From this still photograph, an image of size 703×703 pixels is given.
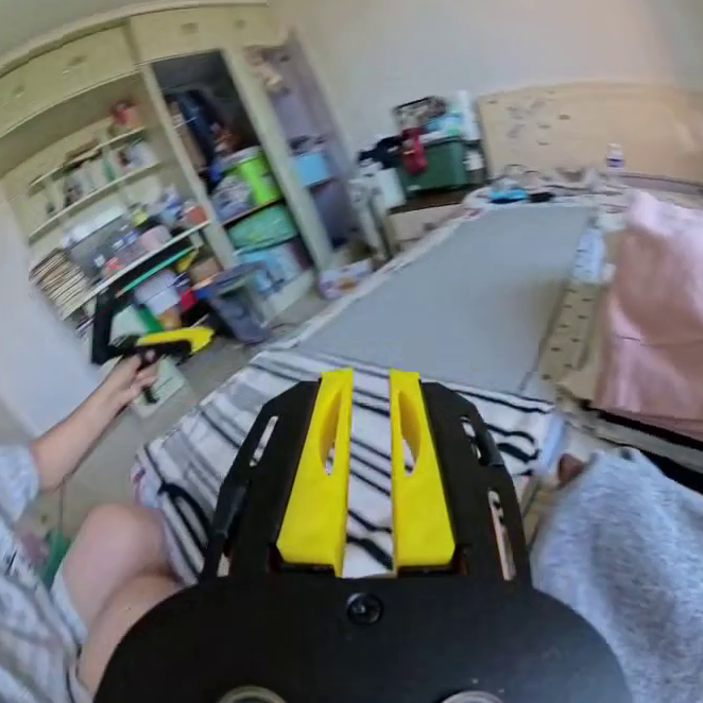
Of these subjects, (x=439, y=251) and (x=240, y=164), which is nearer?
(x=439, y=251)

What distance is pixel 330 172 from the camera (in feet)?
10.197

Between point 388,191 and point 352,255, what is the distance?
1.150m

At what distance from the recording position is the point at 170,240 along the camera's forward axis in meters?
2.328

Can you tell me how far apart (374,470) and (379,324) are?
0.438m

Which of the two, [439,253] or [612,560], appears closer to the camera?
[612,560]

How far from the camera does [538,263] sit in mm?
795

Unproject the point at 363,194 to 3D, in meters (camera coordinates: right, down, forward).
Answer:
(0.090, -1.358, 2.413)

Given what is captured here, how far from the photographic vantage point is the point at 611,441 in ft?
1.034

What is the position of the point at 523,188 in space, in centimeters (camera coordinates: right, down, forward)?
(108.3, -108.3, 159.1)

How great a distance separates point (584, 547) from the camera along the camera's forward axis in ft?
0.578

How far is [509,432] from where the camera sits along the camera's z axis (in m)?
0.383

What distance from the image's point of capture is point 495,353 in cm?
54.3

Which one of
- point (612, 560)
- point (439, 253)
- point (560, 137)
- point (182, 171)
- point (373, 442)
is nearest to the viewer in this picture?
point (612, 560)

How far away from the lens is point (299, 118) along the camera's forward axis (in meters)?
2.806

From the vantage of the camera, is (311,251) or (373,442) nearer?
(373,442)

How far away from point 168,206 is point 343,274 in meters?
1.876

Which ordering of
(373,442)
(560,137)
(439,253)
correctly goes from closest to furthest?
(373,442) < (439,253) < (560,137)

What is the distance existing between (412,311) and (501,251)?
479mm

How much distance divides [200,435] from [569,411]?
0.794 metres

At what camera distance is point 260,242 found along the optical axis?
9.238 ft

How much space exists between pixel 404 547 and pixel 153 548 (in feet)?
1.972

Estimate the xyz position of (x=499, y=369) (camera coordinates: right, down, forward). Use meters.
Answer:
(0.270, 0.028, 0.503)
